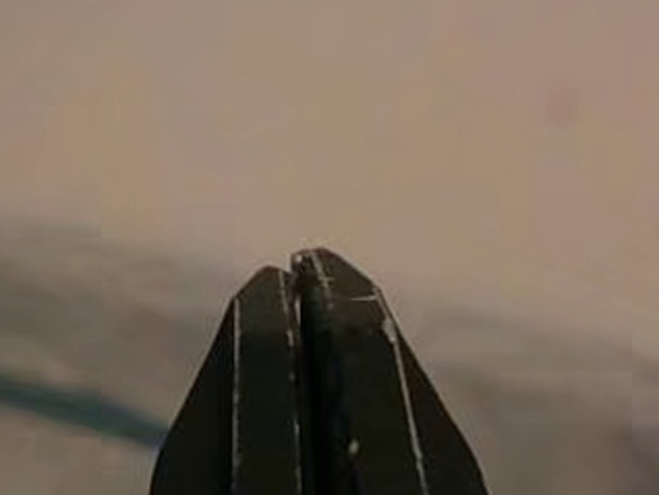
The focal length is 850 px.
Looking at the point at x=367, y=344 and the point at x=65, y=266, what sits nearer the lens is the point at x=367, y=344.
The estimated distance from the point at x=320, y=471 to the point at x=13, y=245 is forty-three centimetres.
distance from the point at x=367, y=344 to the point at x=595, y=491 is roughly forty-five centimetres
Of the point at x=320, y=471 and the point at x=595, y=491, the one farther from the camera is the point at x=595, y=491.
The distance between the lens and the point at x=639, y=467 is forty-seven centimetres.
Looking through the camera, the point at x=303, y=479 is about seven centimetres away.
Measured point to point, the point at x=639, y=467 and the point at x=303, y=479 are forty-three centimetres apart.
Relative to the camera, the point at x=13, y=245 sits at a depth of forty-seven centimetres.
